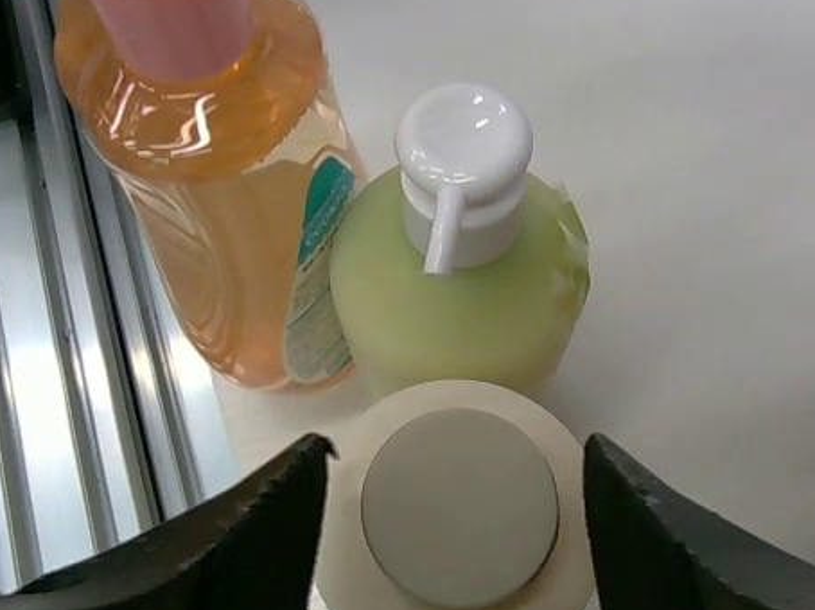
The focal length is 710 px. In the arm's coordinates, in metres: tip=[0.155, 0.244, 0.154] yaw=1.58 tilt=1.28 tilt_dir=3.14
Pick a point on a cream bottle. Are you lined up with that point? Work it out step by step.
Cream bottle: at (458, 519)
Going straight down, the gripper lands at: (452, 449)
Offset right in the image ~ 0.001 m
Offset up in the image ~ -0.016 m
Image right, in the arm's axes = (cos(yaw), sin(yaw)) = (cos(1.58), sin(1.58)) = (-0.009, 1.000)
Image up, in the arm's axes = (-sin(yaw), cos(yaw)) = (-1.000, -0.009)
Move = offset right * image right + offset up * image up = 0.001 * (-0.009, 1.000) + (-0.016) * (-1.000, -0.009) = (0.016, 0.001) m
Goal = tip + move = (0.155, 0.244) + (0.016, 0.001) = (0.171, 0.245) m
Length of the move = sqrt(0.016**2 + 0.001**2) = 0.016 m
Lined up (within 0.02 m)? 0.016 < 0.02, so yes
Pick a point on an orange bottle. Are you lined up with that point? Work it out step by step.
Orange bottle: at (201, 187)
Going straight down, the gripper lands at: (452, 449)
Offset right in the image ~ -0.060 m
Offset up in the image ~ 0.061 m
Image right, in the arm's axes = (cos(yaw), sin(yaw)) = (cos(1.58), sin(1.58)) = (-0.009, 1.000)
Image up, in the arm's axes = (-sin(yaw), cos(yaw)) = (-1.000, -0.009)
Move = offset right * image right + offset up * image up = -0.060 * (-0.009, 1.000) + 0.061 * (-1.000, -0.009) = (-0.060, -0.061) m
Goal = tip + move = (0.155, 0.244) + (-0.060, -0.061) = (0.095, 0.183) m
Length of the move = sqrt((-0.060)**2 + (-0.061)**2) = 0.086 m
Lined up (within 0.02 m)? 0.086 >= 0.02, so no
